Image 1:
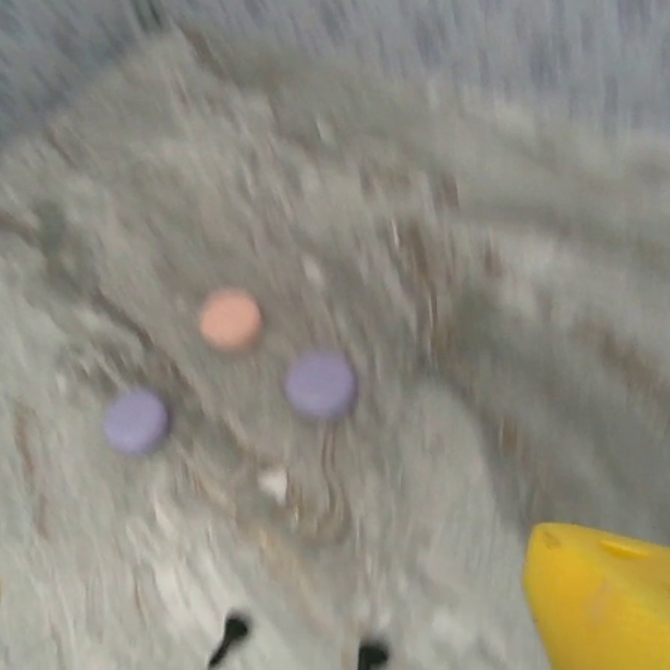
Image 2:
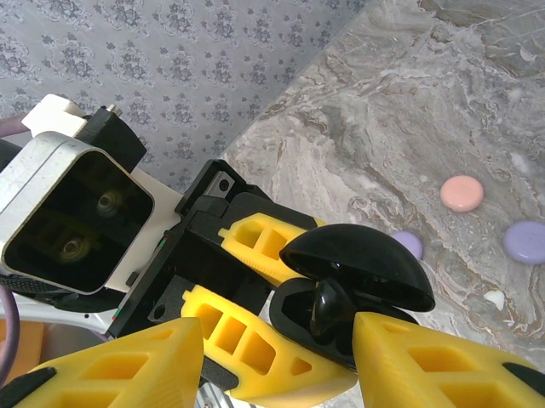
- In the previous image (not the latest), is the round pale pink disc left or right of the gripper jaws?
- left
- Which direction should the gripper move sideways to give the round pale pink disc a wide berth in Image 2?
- left
